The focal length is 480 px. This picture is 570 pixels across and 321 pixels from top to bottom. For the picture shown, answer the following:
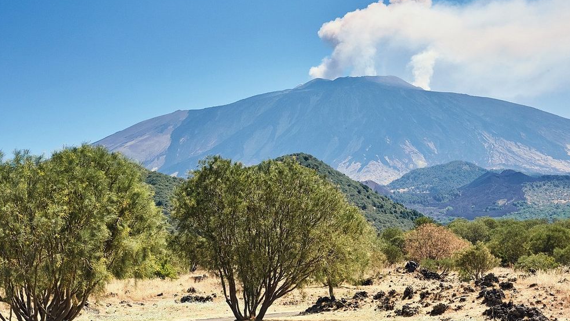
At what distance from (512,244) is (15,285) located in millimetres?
75028

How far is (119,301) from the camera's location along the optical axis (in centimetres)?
5060

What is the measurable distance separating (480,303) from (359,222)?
1160cm

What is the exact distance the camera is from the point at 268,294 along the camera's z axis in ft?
102

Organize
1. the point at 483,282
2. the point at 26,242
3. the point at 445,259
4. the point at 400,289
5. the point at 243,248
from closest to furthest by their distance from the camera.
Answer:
the point at 26,242
the point at 243,248
the point at 483,282
the point at 400,289
the point at 445,259

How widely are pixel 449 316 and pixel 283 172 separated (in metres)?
13.1

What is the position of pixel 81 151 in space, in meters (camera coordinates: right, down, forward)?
(-11.13, -0.48, 26.69)

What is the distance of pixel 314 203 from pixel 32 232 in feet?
51.3

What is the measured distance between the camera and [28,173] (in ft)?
77.0

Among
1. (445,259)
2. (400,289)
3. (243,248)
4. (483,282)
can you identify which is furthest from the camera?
(445,259)

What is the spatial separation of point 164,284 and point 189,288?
16.8ft

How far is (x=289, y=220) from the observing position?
30293mm

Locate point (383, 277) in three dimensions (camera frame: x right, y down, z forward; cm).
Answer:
(1221, 1441, 5899)

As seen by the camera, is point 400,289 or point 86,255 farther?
point 400,289

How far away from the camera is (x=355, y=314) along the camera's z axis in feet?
109

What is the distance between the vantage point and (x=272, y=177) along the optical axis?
30.9 m

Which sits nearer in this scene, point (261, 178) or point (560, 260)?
point (261, 178)

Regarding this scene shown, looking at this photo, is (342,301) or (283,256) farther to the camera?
(342,301)

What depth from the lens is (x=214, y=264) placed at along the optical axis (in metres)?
31.0

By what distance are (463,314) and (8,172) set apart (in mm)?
24884

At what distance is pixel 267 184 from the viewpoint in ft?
101

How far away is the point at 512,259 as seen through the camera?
76.1 m

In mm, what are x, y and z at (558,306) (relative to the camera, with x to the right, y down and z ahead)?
(14421, 7674, 24789)
